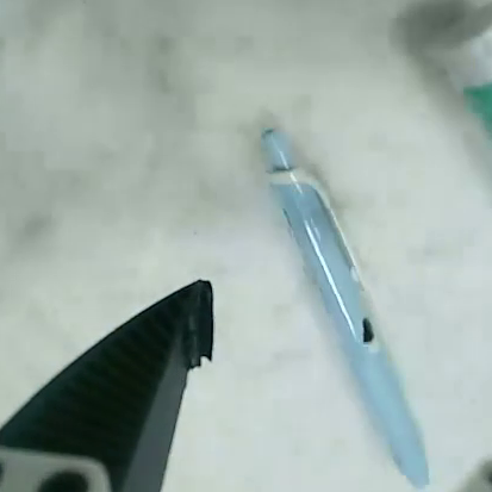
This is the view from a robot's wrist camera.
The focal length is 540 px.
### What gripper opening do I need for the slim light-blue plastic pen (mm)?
13

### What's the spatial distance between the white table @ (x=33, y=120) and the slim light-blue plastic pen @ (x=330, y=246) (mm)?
97

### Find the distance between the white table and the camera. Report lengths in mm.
155

